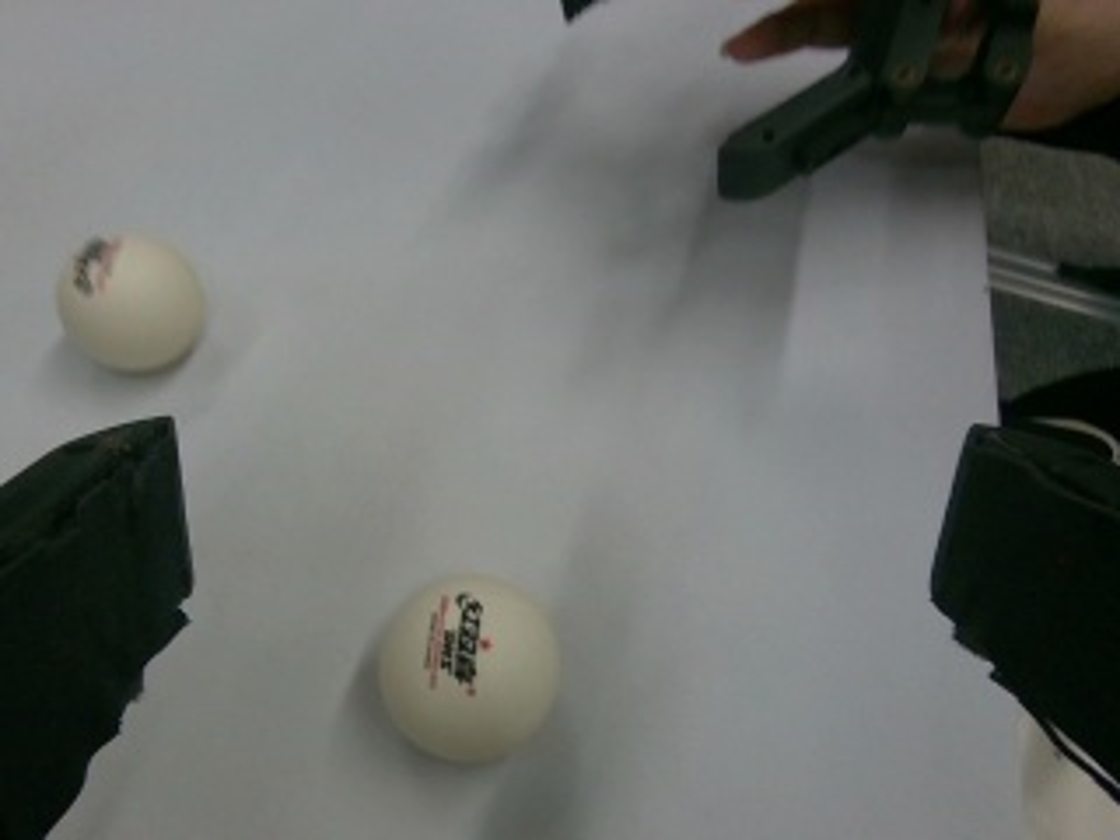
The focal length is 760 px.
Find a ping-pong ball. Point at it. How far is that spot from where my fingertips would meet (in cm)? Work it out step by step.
Where the fingertips would meet: pixel (559, 464), depth ≈ 11.2 cm
Ping-pong ball: pixel (467, 666), depth ≈ 14.9 cm
Ahead = object depth − fingertip depth = 14.9 − 11.2 = 3.7 cm
Right of the fingertips ≈ -1.4 cm
Down from the fingertips ≈ 4.2 cm
Straight-line distance = √(ahead² + right² + down²) = √(3.7² + (-1.4)² + 4.2²) = 5.8 cm
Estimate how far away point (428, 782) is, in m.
0.173
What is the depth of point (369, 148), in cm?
30.1
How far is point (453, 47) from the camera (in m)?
0.344
